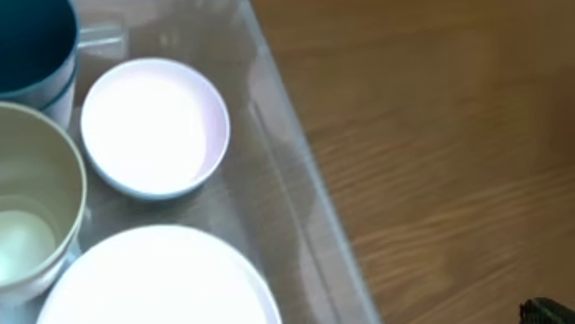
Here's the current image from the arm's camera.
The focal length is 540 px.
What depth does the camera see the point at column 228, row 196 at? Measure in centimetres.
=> 50.1 centimetres.
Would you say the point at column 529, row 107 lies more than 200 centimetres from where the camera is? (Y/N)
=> N.
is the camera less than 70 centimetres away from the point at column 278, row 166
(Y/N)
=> Y.
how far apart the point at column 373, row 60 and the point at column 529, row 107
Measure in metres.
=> 0.211 metres.
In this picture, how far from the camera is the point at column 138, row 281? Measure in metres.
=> 0.425 metres.
